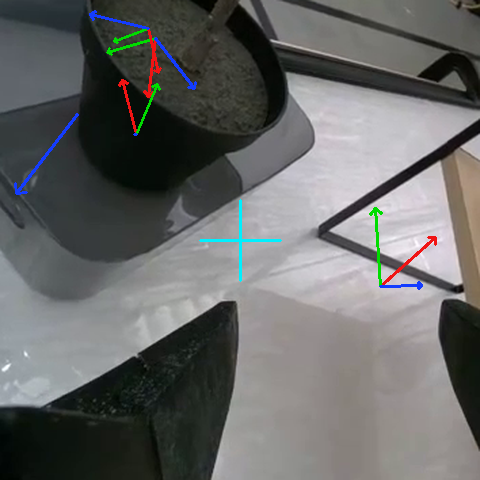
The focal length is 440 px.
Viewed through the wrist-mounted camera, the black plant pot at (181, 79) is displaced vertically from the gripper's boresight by 59 mm up.
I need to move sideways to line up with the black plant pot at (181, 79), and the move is 78 mm to the left.
